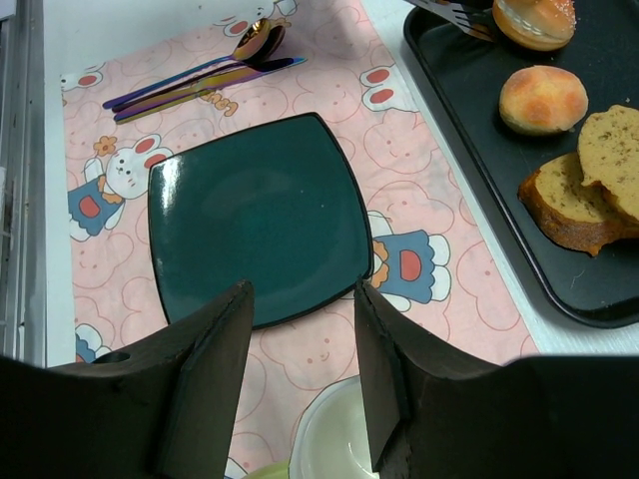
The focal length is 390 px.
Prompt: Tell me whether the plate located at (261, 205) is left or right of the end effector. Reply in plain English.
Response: Relative to the end effector, the plate located at (261, 205) falls on the left.

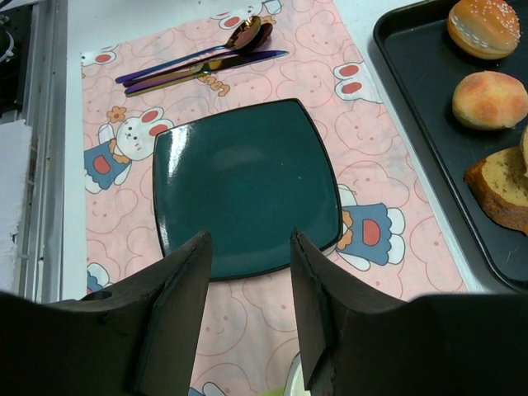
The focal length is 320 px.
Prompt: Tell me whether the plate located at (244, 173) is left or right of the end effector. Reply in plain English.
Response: Relative to the end effector, the plate located at (244, 173) falls on the left.

